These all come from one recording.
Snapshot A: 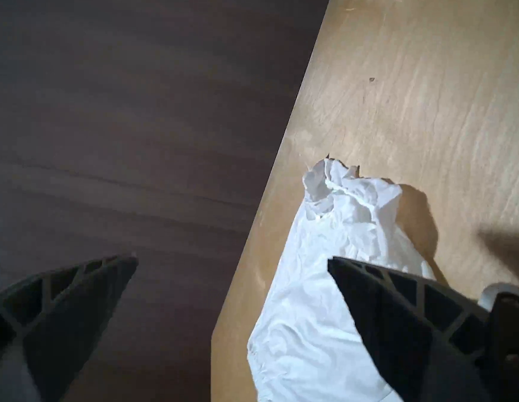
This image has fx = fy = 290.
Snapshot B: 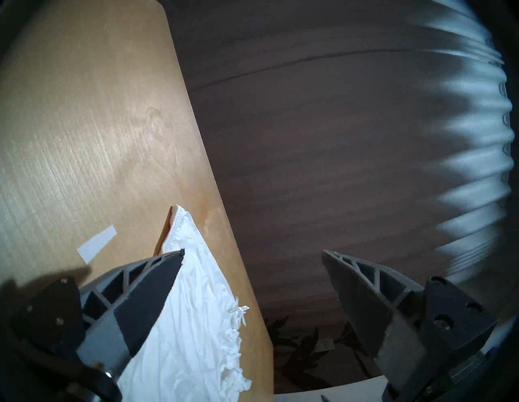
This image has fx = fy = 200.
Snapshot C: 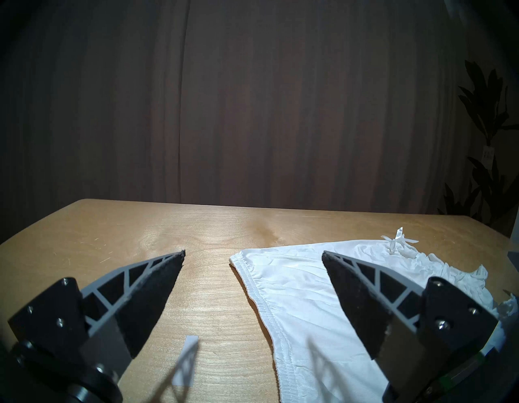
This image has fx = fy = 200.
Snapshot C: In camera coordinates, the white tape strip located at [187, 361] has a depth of 132 millimeters.
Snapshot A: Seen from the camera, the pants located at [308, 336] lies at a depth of 289 millimeters.
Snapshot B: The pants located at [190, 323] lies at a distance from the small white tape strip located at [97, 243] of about 165 millimeters.
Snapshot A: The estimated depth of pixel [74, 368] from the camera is 68 millimeters.
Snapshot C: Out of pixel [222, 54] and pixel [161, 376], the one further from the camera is pixel [222, 54].
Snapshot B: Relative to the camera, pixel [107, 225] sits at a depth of 164 millimeters.
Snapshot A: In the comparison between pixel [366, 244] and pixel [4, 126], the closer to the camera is pixel [366, 244].
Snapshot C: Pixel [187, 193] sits 960 millimeters from the camera.
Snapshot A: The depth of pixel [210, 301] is 1531 millimeters.
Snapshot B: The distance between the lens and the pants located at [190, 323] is 244 millimeters.
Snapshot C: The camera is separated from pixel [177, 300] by 191 millimeters.
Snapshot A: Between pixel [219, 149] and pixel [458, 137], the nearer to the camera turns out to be pixel [458, 137].
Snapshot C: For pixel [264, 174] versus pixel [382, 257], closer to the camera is pixel [382, 257].
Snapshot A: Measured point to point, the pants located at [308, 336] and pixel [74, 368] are 258 millimeters apart.
